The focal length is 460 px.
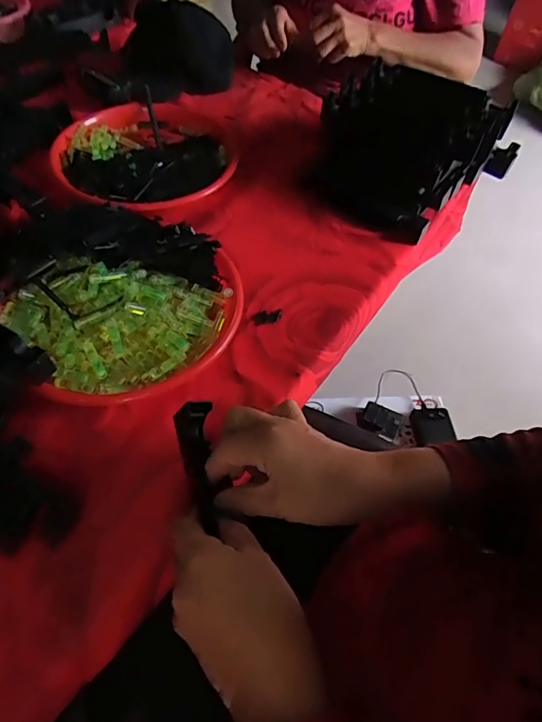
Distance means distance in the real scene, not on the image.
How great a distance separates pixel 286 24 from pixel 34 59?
43.8 cm

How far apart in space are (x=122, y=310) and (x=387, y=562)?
0.35 meters

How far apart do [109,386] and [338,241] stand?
33.7 centimetres

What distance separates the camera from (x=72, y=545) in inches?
14.73

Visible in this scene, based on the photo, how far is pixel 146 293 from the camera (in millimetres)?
491

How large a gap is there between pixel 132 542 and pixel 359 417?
61.2cm

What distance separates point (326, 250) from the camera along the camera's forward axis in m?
0.58

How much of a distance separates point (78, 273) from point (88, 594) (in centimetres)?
31.1

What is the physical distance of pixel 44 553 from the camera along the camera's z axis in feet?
1.19

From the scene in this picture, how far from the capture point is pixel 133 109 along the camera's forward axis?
69.1 cm

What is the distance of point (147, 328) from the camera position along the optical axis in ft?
1.56

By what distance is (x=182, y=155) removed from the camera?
65.8cm

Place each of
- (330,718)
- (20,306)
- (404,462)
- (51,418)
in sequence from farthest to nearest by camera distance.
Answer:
(20,306) → (51,418) → (404,462) → (330,718)

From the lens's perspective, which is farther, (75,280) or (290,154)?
(290,154)

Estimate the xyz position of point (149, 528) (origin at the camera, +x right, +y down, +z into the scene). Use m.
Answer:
(-0.107, 0.148, 0.404)

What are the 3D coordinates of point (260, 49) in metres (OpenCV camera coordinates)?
(-0.018, -0.538, 0.790)

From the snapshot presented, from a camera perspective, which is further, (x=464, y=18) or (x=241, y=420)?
(x=464, y=18)

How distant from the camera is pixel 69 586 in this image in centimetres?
36.2

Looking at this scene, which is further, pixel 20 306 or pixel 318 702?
pixel 20 306

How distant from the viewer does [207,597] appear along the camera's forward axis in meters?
0.27

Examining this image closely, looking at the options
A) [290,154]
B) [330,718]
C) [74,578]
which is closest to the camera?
[330,718]

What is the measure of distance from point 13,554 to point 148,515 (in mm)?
105

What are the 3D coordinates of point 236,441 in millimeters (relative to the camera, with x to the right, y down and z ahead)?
(-25, 59, 335)
